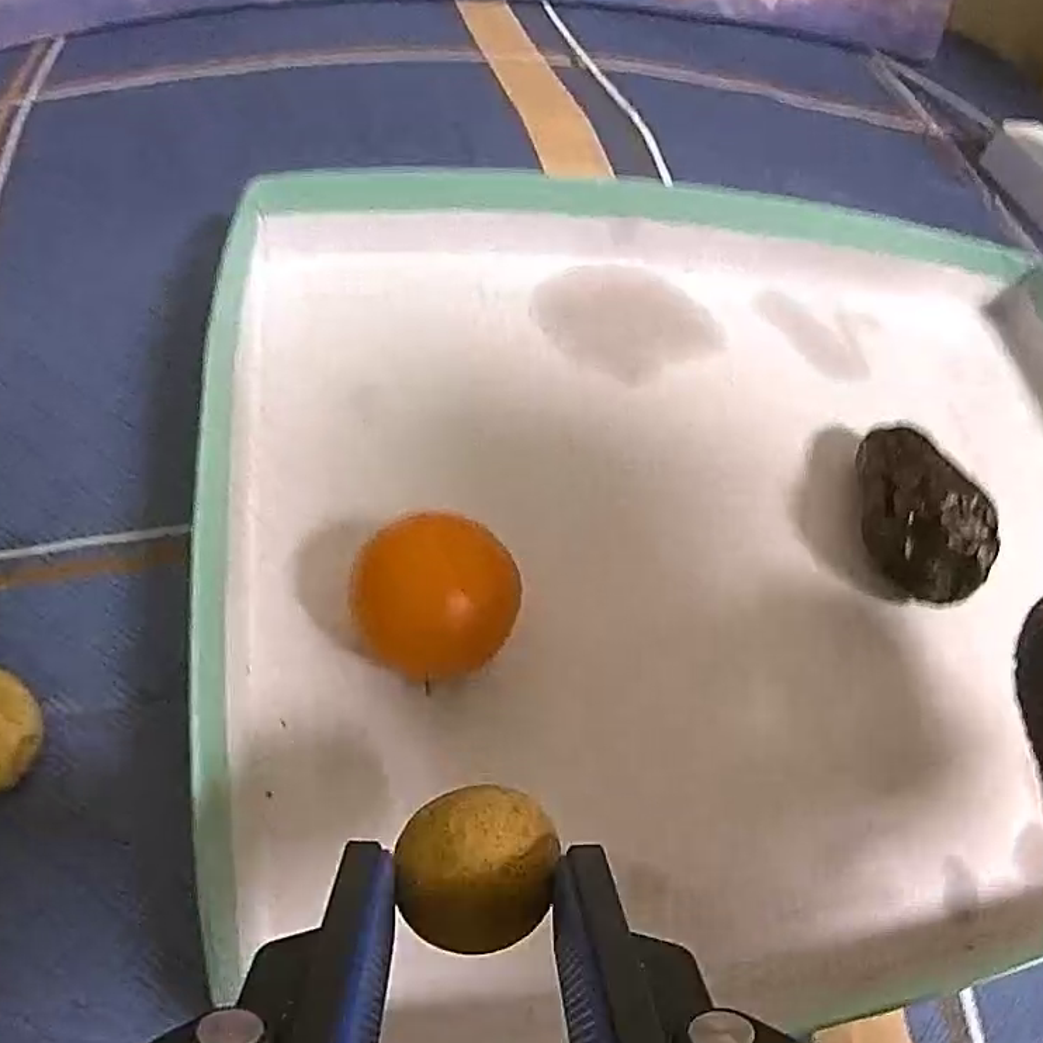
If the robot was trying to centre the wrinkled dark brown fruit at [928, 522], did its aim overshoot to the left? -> yes
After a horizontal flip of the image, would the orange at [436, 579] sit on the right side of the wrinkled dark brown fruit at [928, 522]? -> yes
